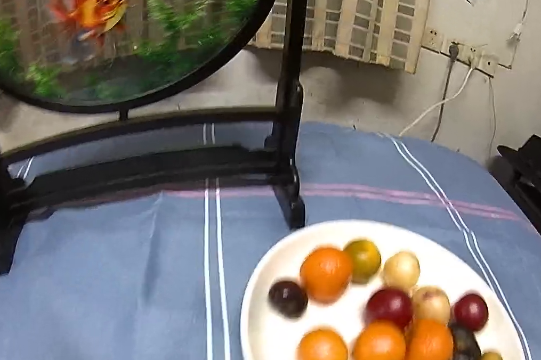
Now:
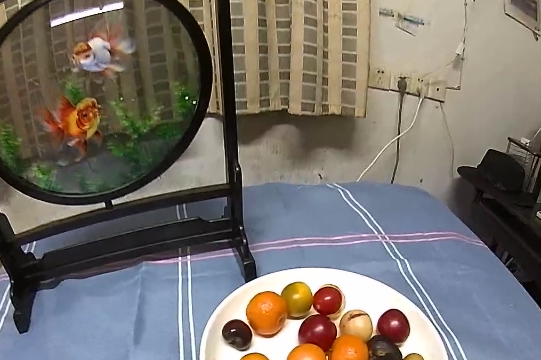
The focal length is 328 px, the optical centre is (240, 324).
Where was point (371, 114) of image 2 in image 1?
[419, 73]
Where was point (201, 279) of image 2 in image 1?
[232, 221]
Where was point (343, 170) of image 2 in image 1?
[381, 125]
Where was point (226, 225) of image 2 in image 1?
[268, 158]
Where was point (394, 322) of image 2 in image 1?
[474, 309]
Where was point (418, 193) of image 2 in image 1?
[471, 162]
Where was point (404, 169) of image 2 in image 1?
[443, 136]
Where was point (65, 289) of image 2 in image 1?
[59, 222]
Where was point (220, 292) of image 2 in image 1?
[256, 239]
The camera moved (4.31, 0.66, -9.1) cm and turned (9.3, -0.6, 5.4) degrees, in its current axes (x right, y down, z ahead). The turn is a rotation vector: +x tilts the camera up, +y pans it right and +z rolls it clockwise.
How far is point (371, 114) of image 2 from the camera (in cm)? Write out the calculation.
Same point in image 1: (419, 73)
Lens distortion: too large to triangulate
Depth by eye ≈ 89.0 cm
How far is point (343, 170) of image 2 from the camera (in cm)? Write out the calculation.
Same point in image 1: (381, 125)
Lens distortion: too large to triangulate
Depth by eye ≈ 105.5 cm
